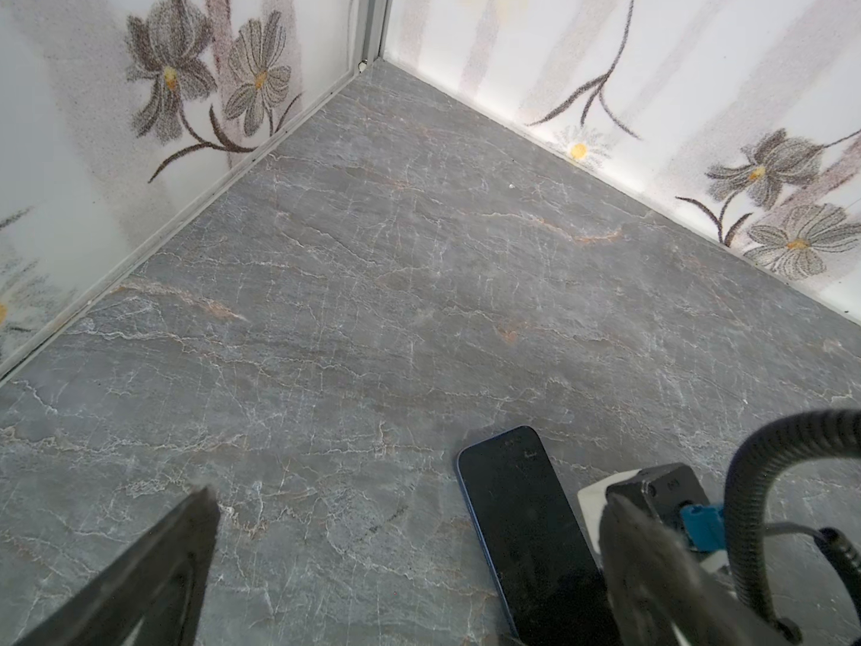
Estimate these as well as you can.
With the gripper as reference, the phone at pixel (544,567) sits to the right.
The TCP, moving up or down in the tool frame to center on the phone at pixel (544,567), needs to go 18 centimeters down.
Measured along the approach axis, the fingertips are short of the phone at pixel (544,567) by 9 centimeters.
